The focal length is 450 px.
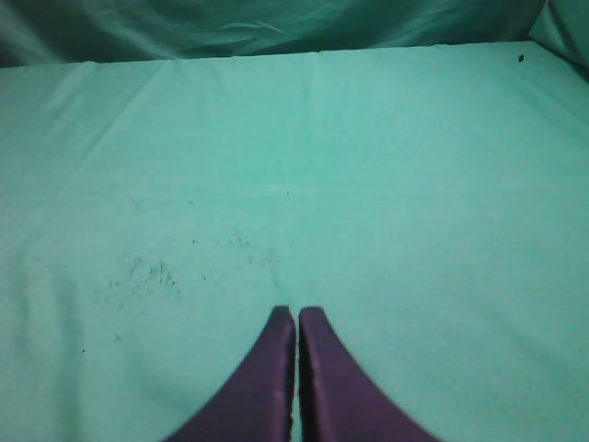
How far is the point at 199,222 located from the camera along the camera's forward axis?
0.373 meters

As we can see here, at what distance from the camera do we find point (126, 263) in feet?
1.117

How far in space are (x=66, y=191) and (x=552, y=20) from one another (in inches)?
23.63

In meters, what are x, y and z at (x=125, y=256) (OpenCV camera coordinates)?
(-0.131, 0.040, 0.347)

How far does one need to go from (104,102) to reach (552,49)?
0.576 m

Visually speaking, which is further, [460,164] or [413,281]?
[460,164]

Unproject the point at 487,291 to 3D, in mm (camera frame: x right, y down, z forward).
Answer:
(122, 55, 290)

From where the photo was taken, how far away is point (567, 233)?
0.324 meters

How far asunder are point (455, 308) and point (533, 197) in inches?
5.37

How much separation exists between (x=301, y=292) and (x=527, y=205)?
191 millimetres

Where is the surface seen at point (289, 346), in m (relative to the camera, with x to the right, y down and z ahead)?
(-0.001, 0.029, 0.092)

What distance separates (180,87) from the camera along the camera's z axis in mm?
603

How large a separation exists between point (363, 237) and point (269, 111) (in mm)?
240

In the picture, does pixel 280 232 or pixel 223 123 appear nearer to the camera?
pixel 280 232

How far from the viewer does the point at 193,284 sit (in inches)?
12.51

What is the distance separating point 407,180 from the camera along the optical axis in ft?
1.284

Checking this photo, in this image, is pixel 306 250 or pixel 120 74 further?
pixel 120 74

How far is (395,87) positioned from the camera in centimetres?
53.8

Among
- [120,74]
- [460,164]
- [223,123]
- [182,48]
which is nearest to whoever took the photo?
[460,164]

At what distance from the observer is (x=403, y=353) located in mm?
260

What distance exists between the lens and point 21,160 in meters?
0.487

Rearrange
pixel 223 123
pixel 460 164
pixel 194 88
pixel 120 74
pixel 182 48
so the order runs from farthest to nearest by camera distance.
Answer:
pixel 182 48 > pixel 120 74 > pixel 194 88 > pixel 223 123 > pixel 460 164

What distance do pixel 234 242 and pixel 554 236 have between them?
0.763 ft
